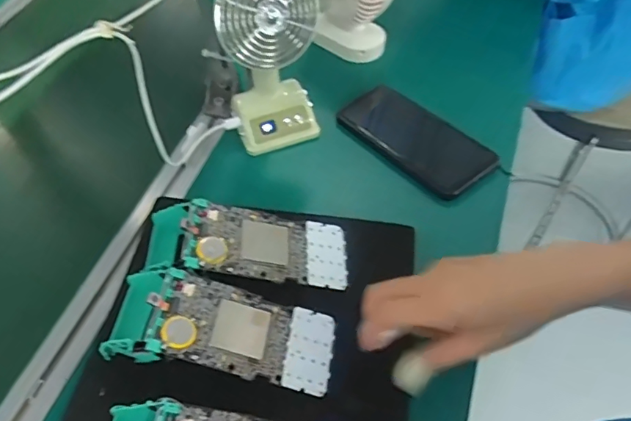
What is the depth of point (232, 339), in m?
0.363
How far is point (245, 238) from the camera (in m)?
0.399
